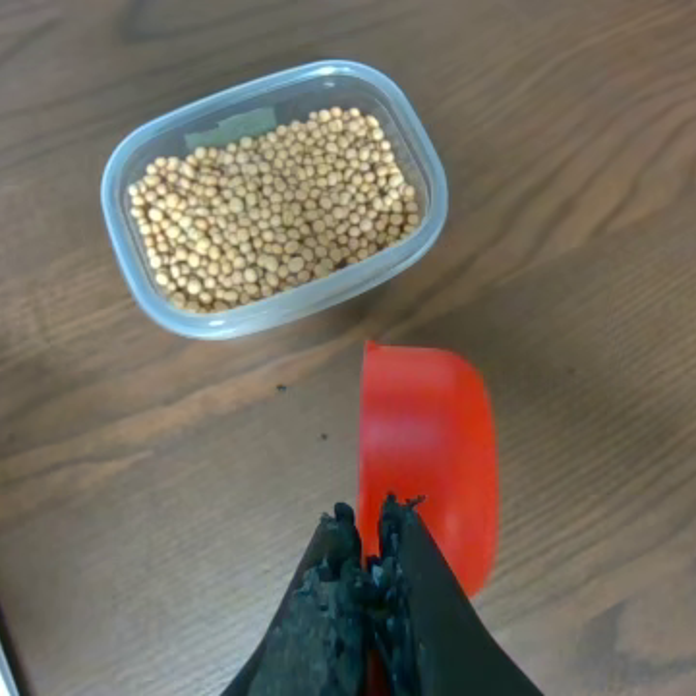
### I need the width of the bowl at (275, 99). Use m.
about 0.160 m

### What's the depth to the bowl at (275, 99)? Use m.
about 0.322 m

